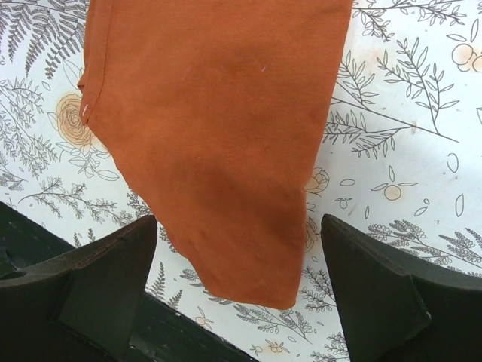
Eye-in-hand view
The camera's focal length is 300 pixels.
Input: How much do the fingers need to go left or right to get in line with the rust cloth at pixel (206, 97)?
[A] 2 cm right
[B] 2 cm left
Output: B
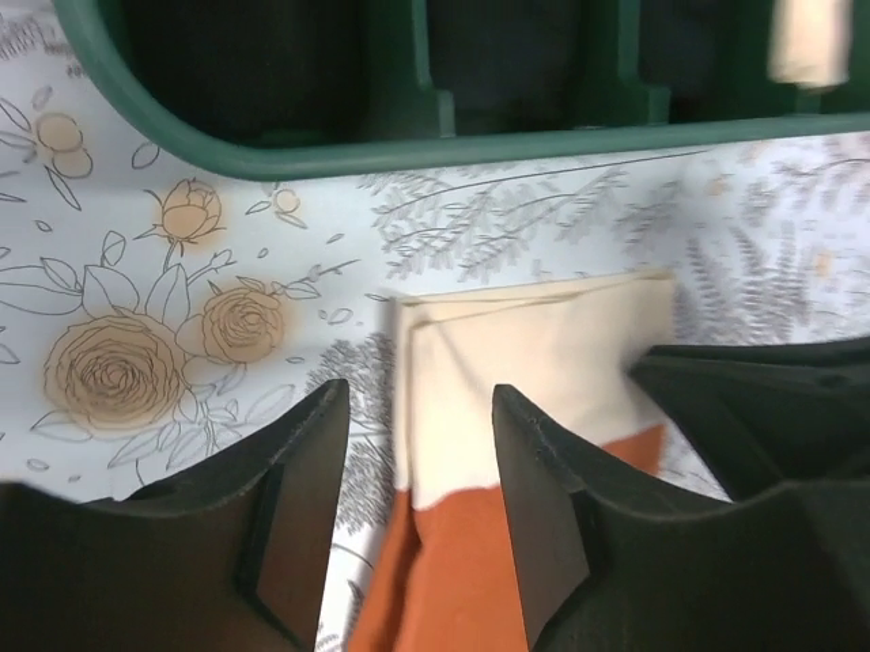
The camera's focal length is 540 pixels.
Input: How much do the fingers need to go left or right to get in line with the cream cloth at pixel (560, 340)?
[A] 6 cm left
[B] 6 cm right
Output: B
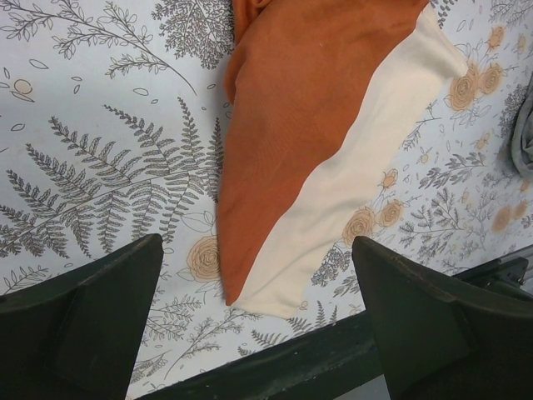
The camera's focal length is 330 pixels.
Input: How much do the fingers need to go left or right to get in line with the grey cloth at pixel (522, 135)?
[A] 29 cm right
[B] 29 cm left
Output: A
